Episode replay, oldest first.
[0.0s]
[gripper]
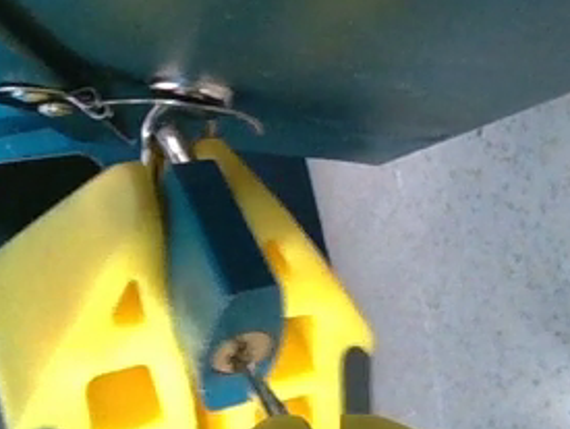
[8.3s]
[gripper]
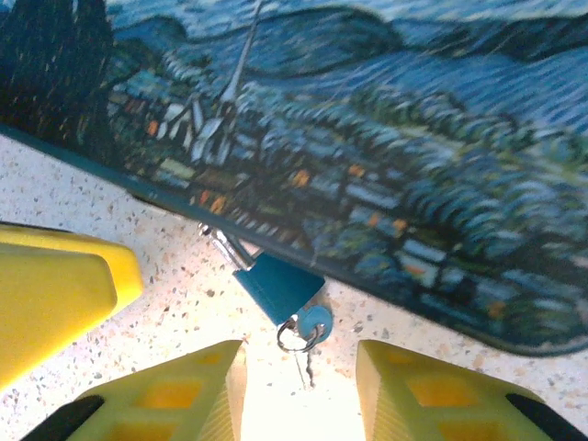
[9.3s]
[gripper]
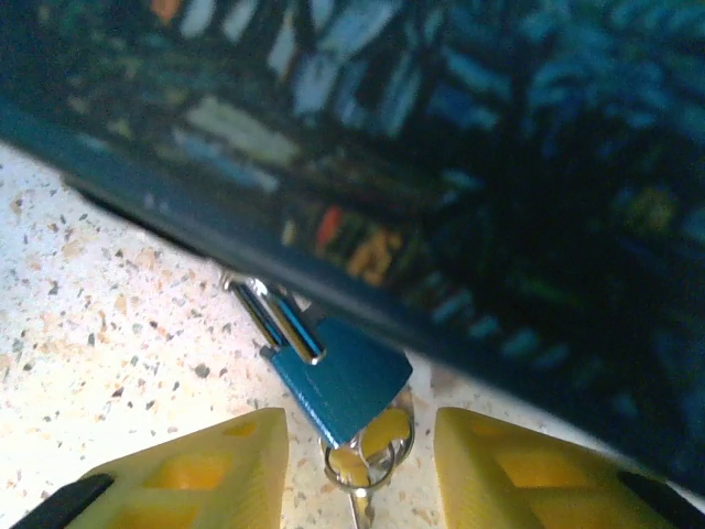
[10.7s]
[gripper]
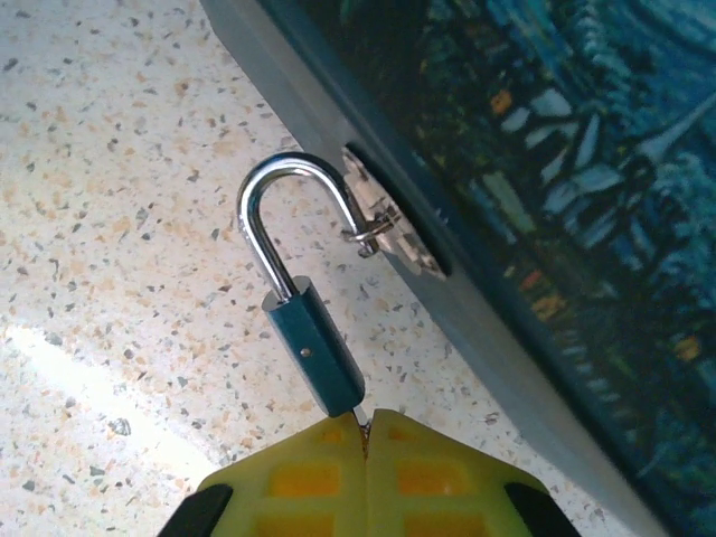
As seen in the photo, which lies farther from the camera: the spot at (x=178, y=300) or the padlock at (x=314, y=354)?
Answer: the spot at (x=178, y=300)
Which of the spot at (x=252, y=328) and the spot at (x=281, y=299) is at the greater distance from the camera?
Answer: the spot at (x=252, y=328)
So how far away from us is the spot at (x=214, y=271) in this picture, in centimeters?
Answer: about 12.2 cm
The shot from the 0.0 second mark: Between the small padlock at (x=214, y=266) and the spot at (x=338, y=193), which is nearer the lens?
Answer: the small padlock at (x=214, y=266)
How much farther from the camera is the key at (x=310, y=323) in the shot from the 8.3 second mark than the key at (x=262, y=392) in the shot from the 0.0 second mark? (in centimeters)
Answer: 2.8 cm
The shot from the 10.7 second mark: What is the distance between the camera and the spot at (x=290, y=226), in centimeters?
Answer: about 12.3 cm
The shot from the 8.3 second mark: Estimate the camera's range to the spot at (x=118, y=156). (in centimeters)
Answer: about 7.9 cm
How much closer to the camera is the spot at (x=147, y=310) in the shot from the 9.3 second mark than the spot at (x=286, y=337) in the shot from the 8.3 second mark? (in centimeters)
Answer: 3.2 cm
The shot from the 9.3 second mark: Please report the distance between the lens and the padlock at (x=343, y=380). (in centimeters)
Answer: about 8.7 cm
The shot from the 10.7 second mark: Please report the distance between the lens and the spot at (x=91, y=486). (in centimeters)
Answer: about 11.9 cm
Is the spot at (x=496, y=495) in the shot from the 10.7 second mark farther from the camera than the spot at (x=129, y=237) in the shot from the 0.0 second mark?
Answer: no
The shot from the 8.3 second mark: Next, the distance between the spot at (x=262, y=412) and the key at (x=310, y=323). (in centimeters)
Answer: about 4.1 cm
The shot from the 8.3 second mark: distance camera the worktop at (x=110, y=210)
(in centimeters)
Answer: about 17.4 cm
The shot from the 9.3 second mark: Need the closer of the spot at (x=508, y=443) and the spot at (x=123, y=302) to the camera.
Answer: the spot at (x=508, y=443)
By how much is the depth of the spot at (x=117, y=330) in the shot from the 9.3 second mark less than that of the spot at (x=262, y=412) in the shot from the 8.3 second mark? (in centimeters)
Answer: 3.1 cm
